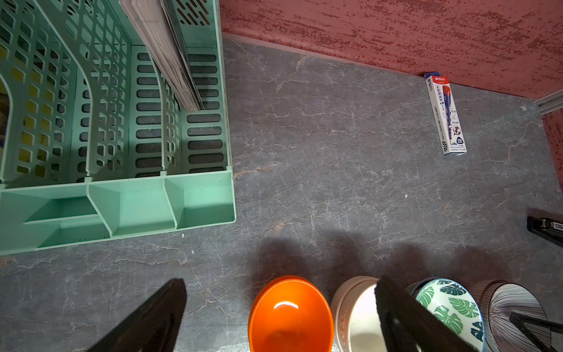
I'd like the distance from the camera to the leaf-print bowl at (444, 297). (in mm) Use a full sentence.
The estimated depth of the leaf-print bowl at (444, 297) from the camera is 333 millimetres.
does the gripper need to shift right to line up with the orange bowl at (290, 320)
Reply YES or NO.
YES.
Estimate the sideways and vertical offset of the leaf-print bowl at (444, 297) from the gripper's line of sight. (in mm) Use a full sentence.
In the plane at right angles to the fingers, the tool must move to align with the leaf-print bowl at (444, 297) by 279 millimetres right and 236 millimetres down.
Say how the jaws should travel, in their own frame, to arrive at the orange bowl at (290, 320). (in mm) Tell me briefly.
You'd move 16 millimetres right, 230 millimetres down and 110 millimetres forward.
